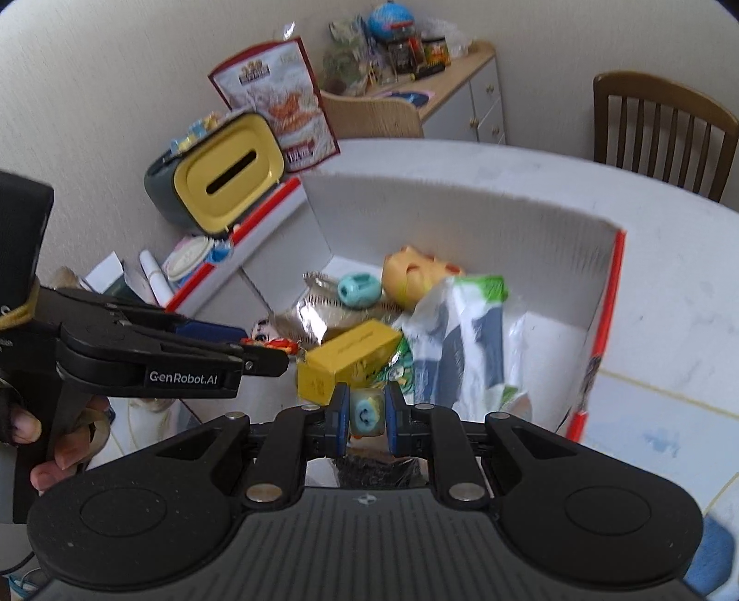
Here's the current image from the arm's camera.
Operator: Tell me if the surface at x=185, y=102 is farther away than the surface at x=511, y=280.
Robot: yes
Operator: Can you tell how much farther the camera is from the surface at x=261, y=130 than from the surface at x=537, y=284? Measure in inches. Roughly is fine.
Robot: 8
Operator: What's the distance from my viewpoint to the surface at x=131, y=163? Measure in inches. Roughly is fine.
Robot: 17
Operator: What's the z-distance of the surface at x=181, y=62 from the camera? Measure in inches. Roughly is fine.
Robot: 17
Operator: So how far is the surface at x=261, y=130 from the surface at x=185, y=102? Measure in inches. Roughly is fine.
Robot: 8
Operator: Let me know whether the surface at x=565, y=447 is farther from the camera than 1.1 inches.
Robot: yes
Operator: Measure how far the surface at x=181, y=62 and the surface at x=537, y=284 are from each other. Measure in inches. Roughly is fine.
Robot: 26
